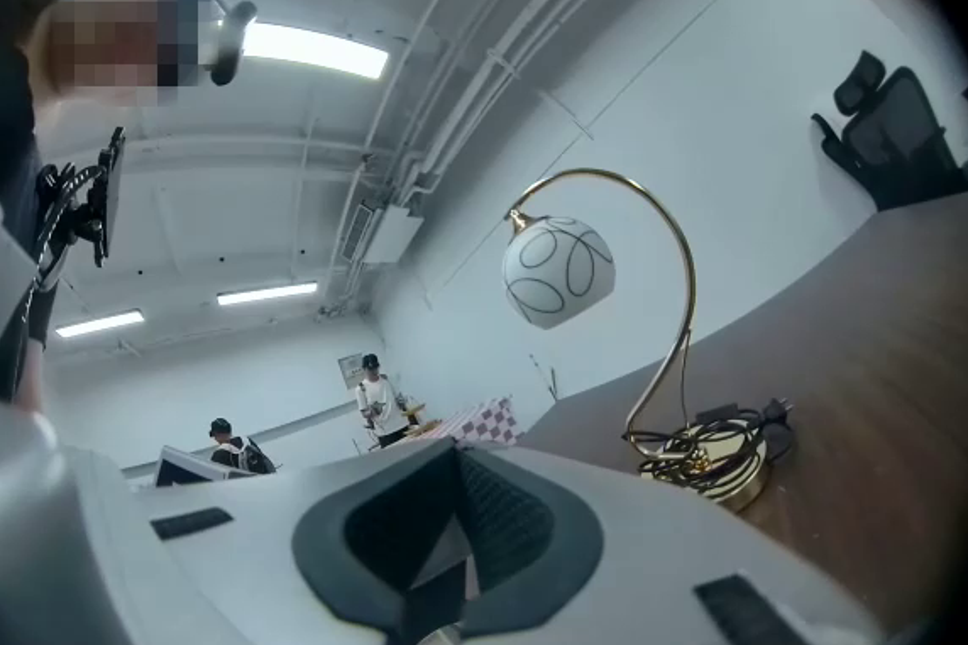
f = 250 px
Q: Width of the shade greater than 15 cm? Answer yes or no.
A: no
